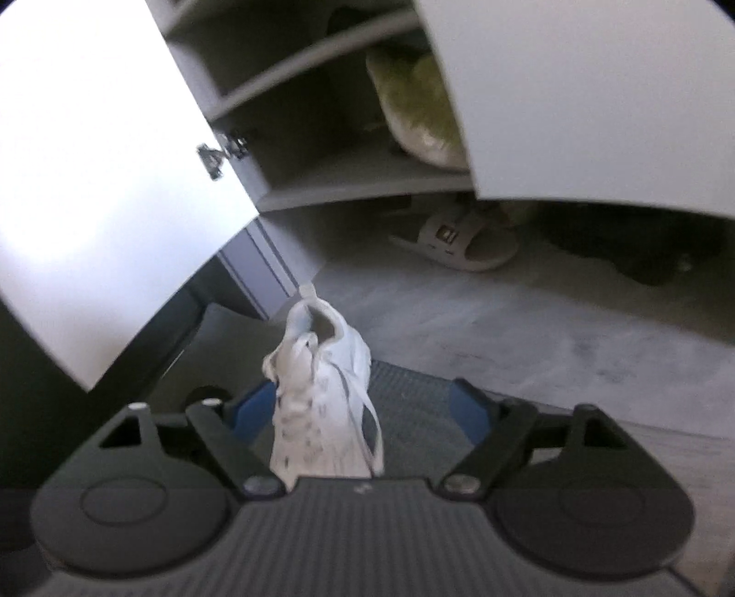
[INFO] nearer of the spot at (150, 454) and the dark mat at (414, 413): the spot at (150, 454)
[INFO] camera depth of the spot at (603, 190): 223 mm
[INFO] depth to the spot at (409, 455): 310 mm
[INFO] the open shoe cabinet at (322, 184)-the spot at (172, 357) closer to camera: the open shoe cabinet at (322, 184)
